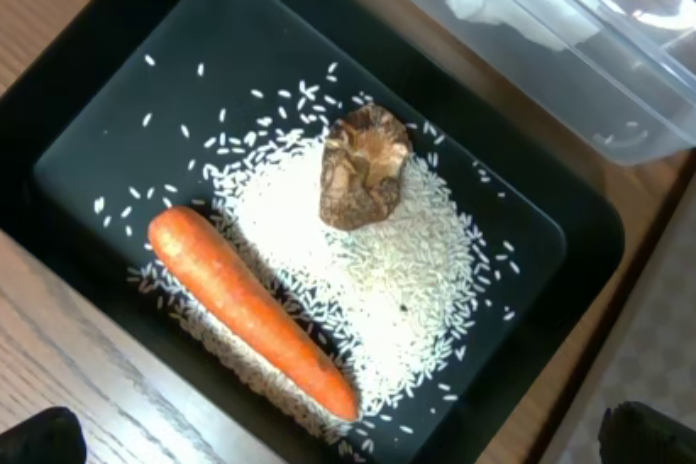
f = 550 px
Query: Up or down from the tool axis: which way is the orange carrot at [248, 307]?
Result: down
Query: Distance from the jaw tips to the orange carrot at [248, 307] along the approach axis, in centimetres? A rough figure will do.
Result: 15 cm
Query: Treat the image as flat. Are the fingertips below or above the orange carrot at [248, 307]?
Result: below
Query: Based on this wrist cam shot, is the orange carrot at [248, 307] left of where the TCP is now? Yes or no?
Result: yes
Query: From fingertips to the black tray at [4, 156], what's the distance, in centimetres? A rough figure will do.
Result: 25 cm
